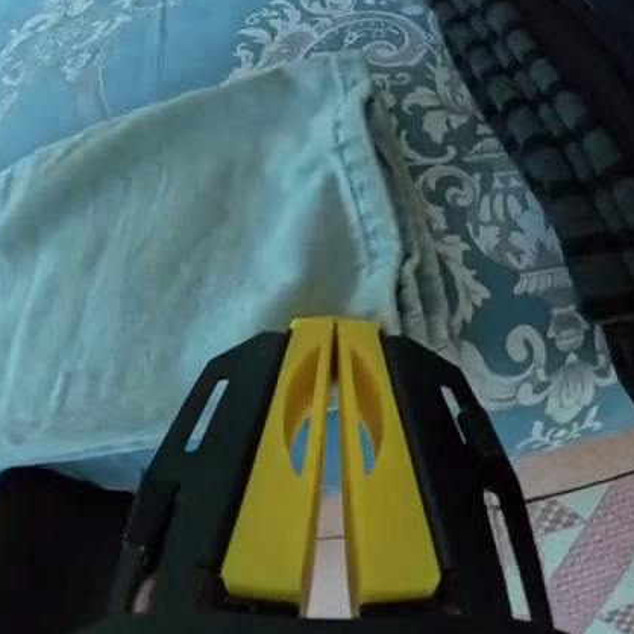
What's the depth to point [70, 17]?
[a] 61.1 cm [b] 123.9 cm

a

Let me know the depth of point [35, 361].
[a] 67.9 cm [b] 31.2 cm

b

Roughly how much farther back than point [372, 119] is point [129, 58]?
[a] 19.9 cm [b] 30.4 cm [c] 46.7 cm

a

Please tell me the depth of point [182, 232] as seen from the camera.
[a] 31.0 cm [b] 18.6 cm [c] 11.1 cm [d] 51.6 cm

a

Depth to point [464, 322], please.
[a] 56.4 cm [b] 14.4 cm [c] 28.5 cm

c

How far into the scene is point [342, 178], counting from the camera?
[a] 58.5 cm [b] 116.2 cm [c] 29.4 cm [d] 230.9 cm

c

